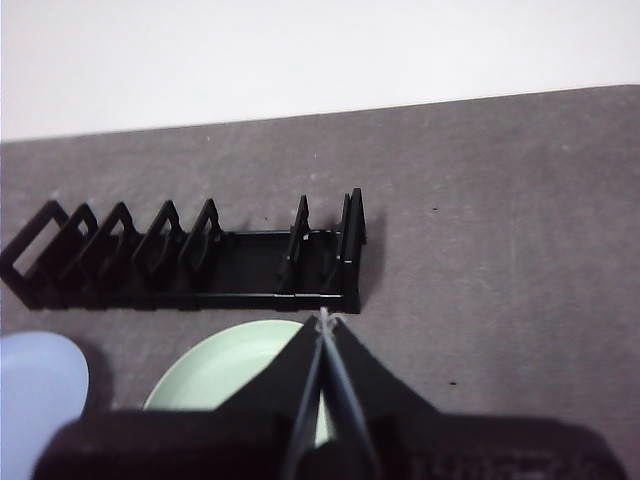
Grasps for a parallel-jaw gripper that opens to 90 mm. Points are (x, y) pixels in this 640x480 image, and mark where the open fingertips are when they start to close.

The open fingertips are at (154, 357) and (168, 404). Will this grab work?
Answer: No

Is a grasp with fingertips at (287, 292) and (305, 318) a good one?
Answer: No

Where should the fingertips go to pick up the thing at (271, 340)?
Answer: [[201, 340], [211, 373]]

